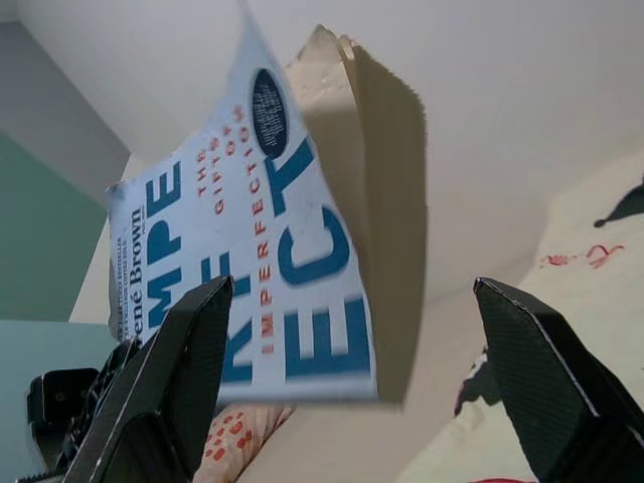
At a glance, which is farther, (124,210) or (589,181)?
(589,181)

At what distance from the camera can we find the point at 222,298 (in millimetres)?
103

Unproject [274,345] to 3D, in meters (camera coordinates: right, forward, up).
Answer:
(-0.018, 0.149, -0.040)

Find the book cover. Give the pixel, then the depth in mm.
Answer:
(262, 262), 164 mm

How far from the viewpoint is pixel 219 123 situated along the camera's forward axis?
0.638ft

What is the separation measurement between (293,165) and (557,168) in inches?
33.80

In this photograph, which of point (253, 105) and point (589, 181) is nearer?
point (253, 105)

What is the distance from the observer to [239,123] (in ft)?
0.599

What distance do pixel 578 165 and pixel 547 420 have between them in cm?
90.7

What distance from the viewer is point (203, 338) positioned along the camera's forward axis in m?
0.085

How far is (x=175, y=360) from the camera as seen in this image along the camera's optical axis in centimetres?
7.3

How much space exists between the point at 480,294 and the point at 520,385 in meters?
0.029

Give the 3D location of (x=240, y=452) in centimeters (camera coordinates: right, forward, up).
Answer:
(-21.3, 106.0, -56.4)

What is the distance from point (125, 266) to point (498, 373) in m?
0.209

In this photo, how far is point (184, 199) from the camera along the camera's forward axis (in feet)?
0.694

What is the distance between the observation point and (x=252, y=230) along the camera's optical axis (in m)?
0.172

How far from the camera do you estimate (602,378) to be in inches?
2.77
